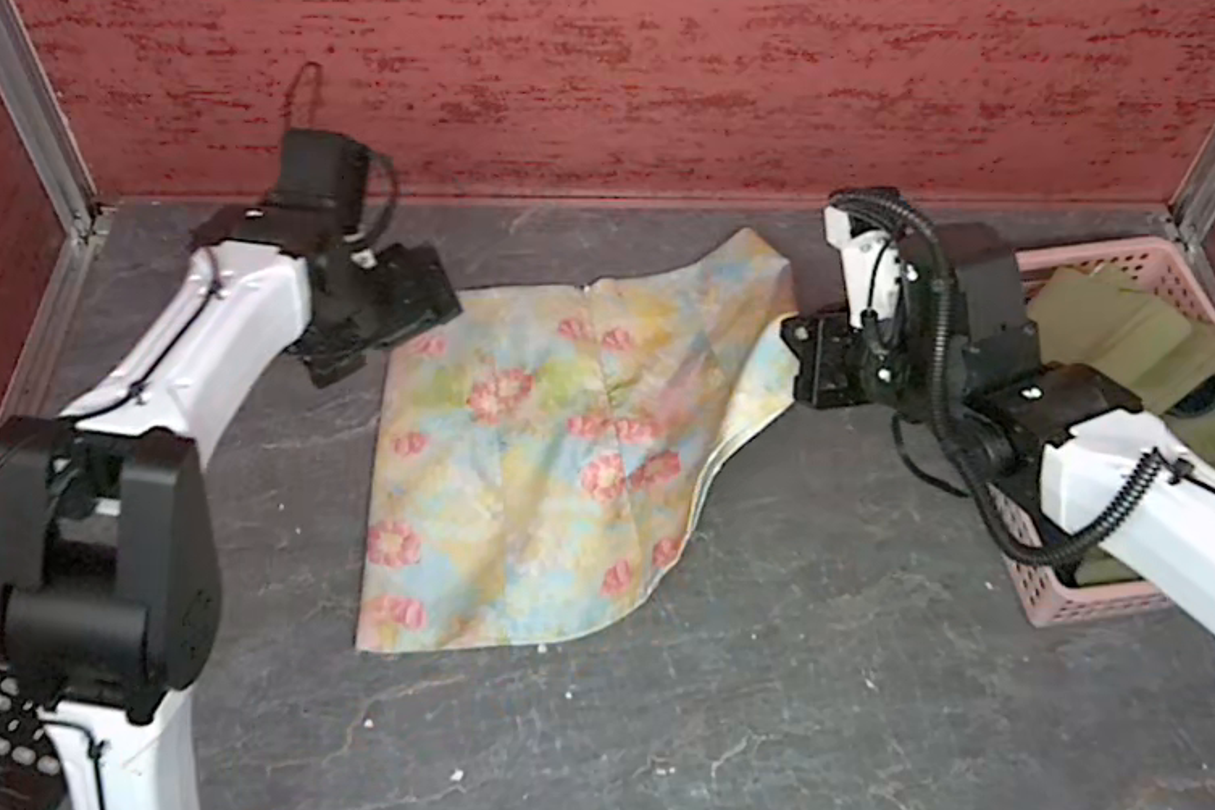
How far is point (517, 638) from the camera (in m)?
0.92
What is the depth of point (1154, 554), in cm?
56.3
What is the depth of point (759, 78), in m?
1.14
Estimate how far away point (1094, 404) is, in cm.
62.4
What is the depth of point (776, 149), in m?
1.22
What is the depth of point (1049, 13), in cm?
109.0
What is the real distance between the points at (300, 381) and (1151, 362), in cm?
73.3
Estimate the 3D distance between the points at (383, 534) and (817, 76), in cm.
59.6
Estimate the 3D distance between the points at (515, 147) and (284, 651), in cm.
55.7
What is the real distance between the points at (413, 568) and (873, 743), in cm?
38.6
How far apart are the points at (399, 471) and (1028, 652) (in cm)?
53.9
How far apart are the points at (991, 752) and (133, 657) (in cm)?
64.3
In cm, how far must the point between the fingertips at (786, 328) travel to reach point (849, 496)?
21.5
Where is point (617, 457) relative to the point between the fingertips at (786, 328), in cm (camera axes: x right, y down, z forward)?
-12.4, 11.4, 14.2
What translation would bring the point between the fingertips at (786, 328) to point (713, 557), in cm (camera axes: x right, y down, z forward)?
-4.4, 19.4, 10.1
